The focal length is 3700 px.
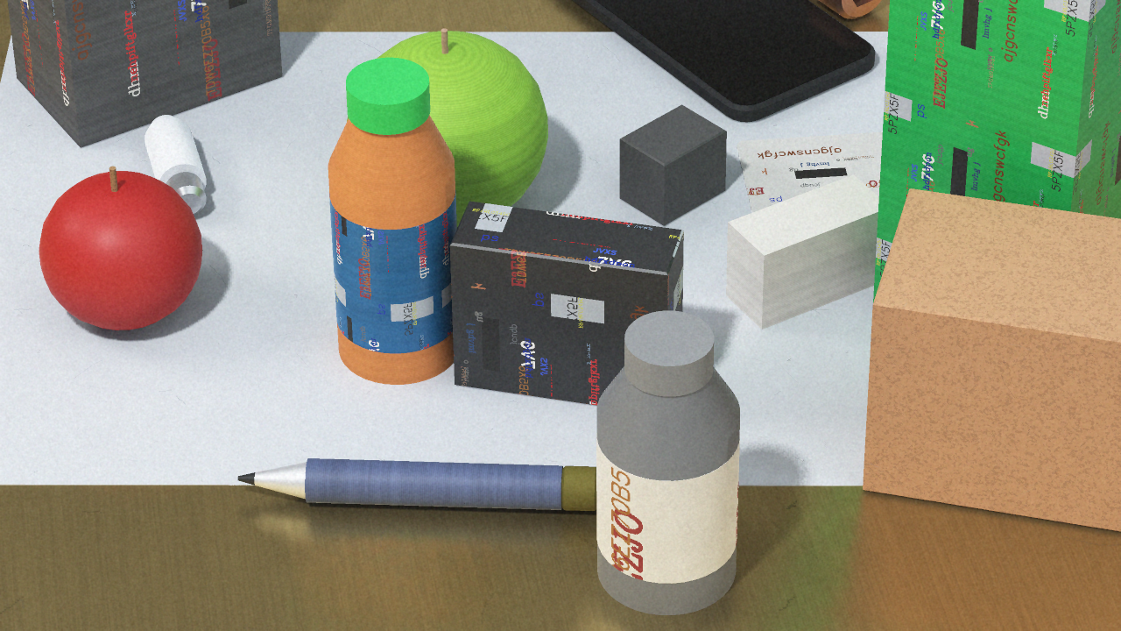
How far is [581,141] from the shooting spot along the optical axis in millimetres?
1504

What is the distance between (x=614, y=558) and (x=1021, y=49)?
0.230m

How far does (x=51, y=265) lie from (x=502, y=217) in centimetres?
17.3

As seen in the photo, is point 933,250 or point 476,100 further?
point 476,100

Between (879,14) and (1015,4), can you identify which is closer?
(1015,4)

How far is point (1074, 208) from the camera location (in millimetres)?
1334

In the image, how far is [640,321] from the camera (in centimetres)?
124.4

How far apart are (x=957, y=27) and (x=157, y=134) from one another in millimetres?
345

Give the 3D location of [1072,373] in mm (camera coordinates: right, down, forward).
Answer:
(176, 20, 1275)

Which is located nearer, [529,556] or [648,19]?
[529,556]

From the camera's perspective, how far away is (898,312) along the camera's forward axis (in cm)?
127.8

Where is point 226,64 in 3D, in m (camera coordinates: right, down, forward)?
(-0.137, -0.103, 1.521)

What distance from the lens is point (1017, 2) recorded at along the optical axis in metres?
1.294

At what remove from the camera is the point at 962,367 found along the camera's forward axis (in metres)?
1.286

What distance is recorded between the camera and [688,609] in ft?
4.203

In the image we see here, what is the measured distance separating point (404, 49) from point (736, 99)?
0.509ft

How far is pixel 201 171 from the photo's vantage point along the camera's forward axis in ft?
4.807
